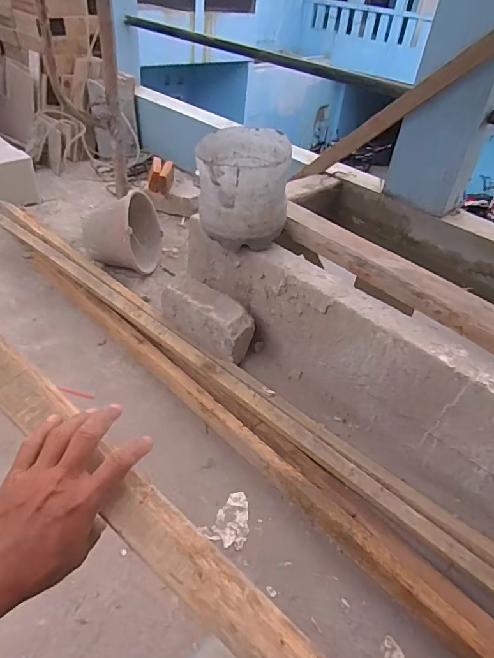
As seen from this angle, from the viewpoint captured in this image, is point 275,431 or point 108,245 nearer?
point 275,431

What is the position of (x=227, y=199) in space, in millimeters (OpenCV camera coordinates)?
(-50, -331, 1130)

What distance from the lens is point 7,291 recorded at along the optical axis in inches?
59.09

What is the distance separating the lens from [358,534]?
0.887 m

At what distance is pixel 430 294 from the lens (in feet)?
3.521

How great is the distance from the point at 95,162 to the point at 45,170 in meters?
0.259

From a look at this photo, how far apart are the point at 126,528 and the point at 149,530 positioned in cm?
2.1

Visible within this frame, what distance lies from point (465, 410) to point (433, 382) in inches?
3.40

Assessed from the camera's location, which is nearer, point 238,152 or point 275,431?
point 275,431

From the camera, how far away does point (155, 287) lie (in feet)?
5.345

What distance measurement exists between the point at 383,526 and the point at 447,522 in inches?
5.24

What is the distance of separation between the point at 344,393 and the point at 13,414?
3.016 ft

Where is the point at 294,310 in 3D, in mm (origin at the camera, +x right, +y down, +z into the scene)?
(130, -50, 1214)

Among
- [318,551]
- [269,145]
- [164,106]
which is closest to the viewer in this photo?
[318,551]

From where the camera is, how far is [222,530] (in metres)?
0.932

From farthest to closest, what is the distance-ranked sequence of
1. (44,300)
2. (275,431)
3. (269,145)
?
(44,300) → (269,145) → (275,431)

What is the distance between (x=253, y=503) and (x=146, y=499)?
0.622m

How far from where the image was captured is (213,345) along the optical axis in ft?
4.187

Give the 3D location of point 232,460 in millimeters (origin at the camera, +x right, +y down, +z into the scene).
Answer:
(-37, 323, 1091)

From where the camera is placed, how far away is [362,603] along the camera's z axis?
856 millimetres

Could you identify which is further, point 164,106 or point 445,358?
point 164,106

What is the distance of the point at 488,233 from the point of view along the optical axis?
149.9 cm

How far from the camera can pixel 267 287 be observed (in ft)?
4.133
